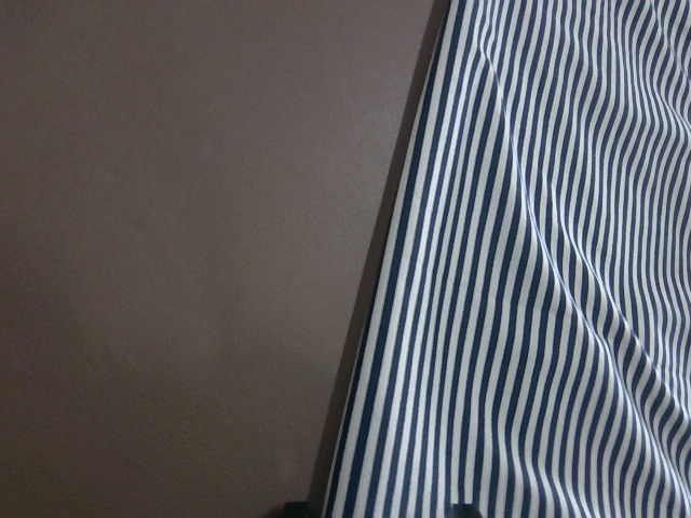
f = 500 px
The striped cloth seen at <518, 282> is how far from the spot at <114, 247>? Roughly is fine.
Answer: 14 cm
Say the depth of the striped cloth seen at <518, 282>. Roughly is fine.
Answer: 20 cm
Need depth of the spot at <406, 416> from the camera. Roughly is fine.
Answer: 17 cm
